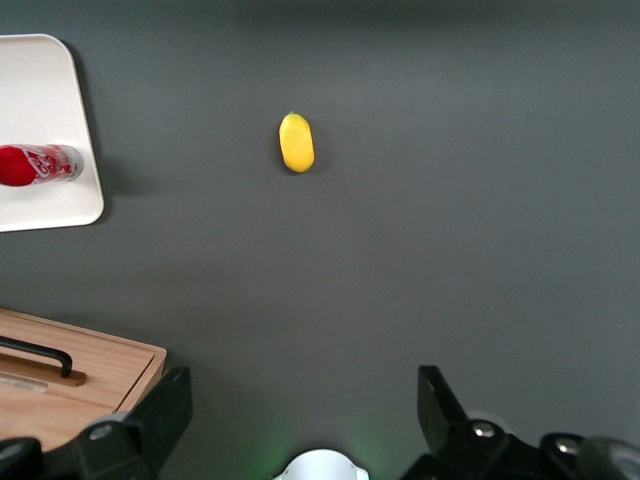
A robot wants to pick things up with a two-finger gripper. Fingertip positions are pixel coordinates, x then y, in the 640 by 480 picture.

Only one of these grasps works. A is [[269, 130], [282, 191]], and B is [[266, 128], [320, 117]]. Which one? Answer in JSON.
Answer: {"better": "B", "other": "slips"}

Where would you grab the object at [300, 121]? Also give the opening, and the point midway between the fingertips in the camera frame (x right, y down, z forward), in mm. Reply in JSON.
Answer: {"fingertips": [[274, 146], [318, 140]], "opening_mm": 65, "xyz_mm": [-41, -143, 567]}

